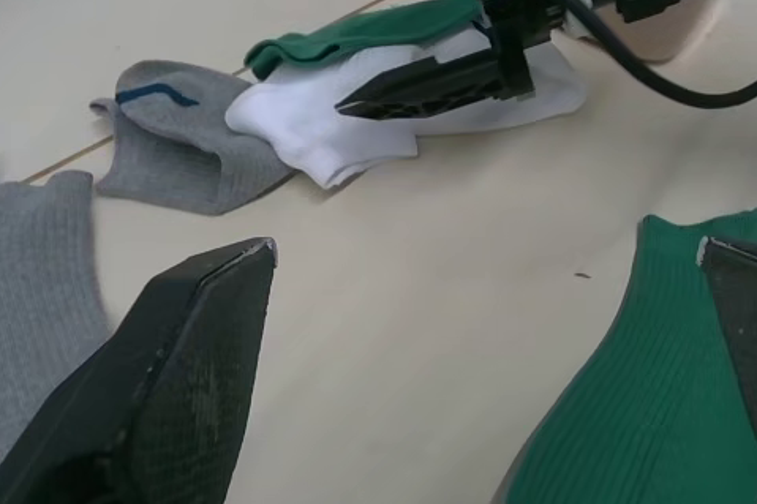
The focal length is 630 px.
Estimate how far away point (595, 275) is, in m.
0.288
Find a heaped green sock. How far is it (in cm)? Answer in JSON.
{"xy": [640, 477], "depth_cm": 20.5}
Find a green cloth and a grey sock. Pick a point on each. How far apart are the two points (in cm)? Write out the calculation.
Green cloth: at (425, 22), depth ≈ 34.3 cm
Grey sock: at (179, 158), depth ≈ 29.9 cm
Offset across the image ≈ 14.1 cm
Depth offset = 34.3 - 29.9 = 4.4 cm
Straight-line distance = sqrt(offset across the image^2 + depth offset^2) = sqrt(14.1^2 + 4.4^2) = 14.8 cm
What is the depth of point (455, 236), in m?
0.297
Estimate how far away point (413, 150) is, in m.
0.331
